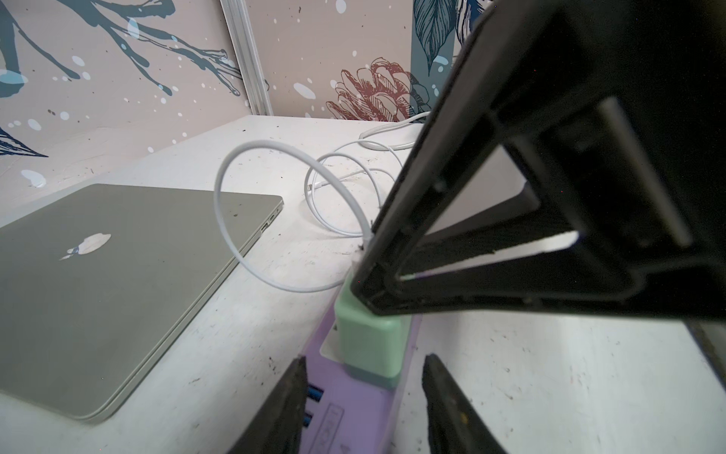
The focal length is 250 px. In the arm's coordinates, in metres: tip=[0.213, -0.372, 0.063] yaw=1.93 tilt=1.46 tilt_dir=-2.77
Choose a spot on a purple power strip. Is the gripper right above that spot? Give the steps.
Purple power strip: pixel (351, 426)
Going straight down, the gripper lands at: (366, 399)
Offset right in the picture ≈ -0.006 m
Offset up in the picture ≈ -0.010 m
Picture right, in the arm's axes = (cos(yaw), sin(yaw)) = (cos(1.93), sin(1.93)) = (-0.352, 0.936)
Picture up, in the arm's axes = (-sin(yaw), cos(yaw)) = (-0.936, -0.352)
Move = offset right × picture right + offset up × picture up = -0.006 × (-0.352, 0.936) + (-0.010) × (-0.936, -0.352) = (0.011, -0.002) m
Target = tip + move = (0.213, -0.372) + (0.011, -0.002) = (0.224, -0.374) m
Distance to move = √(0.011² + (-0.002)²) = 0.011 m
Lined up (within 0.02 m)? 0.011 < 0.02, so yes
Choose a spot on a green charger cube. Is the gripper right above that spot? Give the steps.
Green charger cube: pixel (374, 338)
Going straight down, the gripper lands at: (366, 399)
Offset right in the picture ≈ 0.006 m
Offset up in the picture ≈ 0.003 m
Picture right, in the arm's axes = (cos(yaw), sin(yaw)) = (cos(1.93), sin(1.93)) = (-0.352, 0.936)
Picture up, in the arm's axes = (-sin(yaw), cos(yaw)) = (-0.936, -0.352)
Move = offset right × picture right + offset up × picture up = 0.006 × (-0.352, 0.936) + 0.003 × (-0.936, -0.352) = (-0.005, 0.005) m
Target = tip + move = (0.213, -0.372) + (-0.005, 0.005) = (0.208, -0.367) m
Distance to move = √((-0.005)² + 0.005²) = 0.007 m
Lined up (within 0.02 m)? 0.007 < 0.02, so yes
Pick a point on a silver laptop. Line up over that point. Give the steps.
Silver laptop: pixel (96, 311)
Going straight down, the gripper lands at: (366, 399)
Offset right in the picture ≈ -0.190 m
Offset up in the picture ≈ 0.065 m
Picture right, in the arm's axes = (cos(yaw), sin(yaw)) = (cos(1.93), sin(1.93)) = (-0.352, 0.936)
Picture up, in the arm's axes = (-sin(yaw), cos(yaw)) = (-0.936, -0.352)
Move = offset right × picture right + offset up × picture up = -0.190 × (-0.352, 0.936) + 0.065 × (-0.936, -0.352) = (0.006, -0.201) m
Target = tip + move = (0.213, -0.372) + (0.006, -0.201) = (0.219, -0.573) m
Distance to move = √(0.006² + (-0.201)²) = 0.201 m
Already lined up (within 0.02 m)? 0.201 ≥ 0.02, so no
